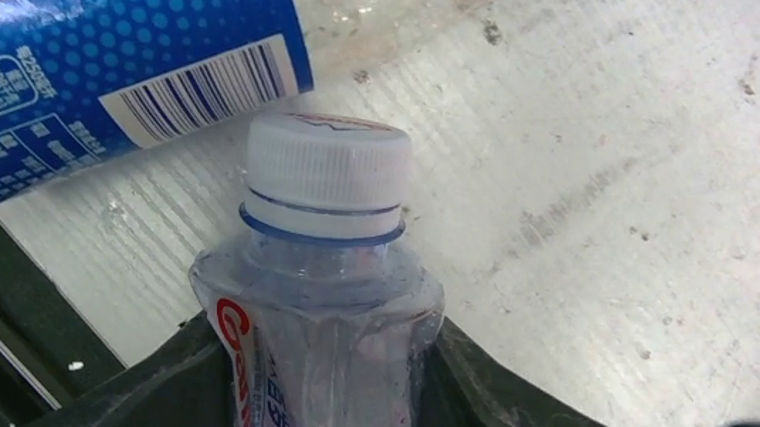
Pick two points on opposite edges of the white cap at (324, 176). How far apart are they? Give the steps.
Physical size ≈ 3.4 cm
Opposite edges: (246, 168), (407, 186)
Size in the image = √((407 − 246)² + (186 − 168)²) = 162 px
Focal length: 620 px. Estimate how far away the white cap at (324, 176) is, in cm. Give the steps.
Distance = focal length × physical size ÷ size in the image = 620 × 3.4 ÷ 162 = 13.0 cm
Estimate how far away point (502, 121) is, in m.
0.157
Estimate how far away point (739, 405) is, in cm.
17.2
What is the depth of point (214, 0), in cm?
9.7
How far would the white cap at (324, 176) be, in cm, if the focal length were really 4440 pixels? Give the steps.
Distance = focal length × physical size ÷ size in the image = 4440 × 3.4 ÷ 162 = 93.2 cm
